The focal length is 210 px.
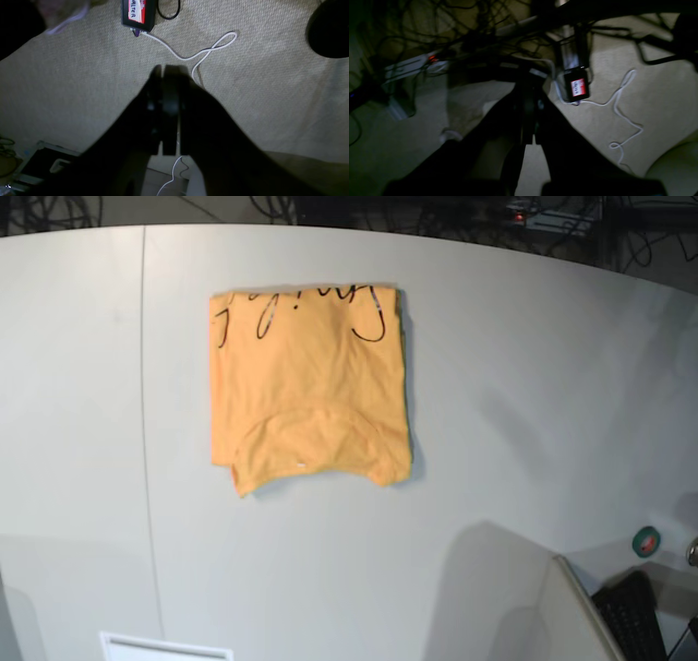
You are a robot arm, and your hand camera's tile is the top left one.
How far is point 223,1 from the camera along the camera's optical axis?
36.3 cm

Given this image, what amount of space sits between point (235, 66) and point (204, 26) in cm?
11.1

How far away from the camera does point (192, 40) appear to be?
0.424m

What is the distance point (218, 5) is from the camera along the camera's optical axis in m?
0.369

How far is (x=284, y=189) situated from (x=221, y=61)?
41.1 cm

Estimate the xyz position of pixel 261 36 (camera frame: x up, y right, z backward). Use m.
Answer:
(0.118, 0.168, -0.394)

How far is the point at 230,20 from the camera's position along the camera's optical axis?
15.09 inches

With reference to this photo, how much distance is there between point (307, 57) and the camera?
15.97 inches

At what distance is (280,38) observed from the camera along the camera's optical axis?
1.281ft

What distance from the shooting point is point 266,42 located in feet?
1.314

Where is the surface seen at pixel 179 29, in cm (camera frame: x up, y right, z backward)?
(13.8, 1.0, -41.2)

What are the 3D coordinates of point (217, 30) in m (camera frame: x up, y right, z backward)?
(0.132, 0.084, -0.401)

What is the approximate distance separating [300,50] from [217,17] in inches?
6.95

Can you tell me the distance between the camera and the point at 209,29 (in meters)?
0.403

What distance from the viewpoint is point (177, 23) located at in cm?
40.5
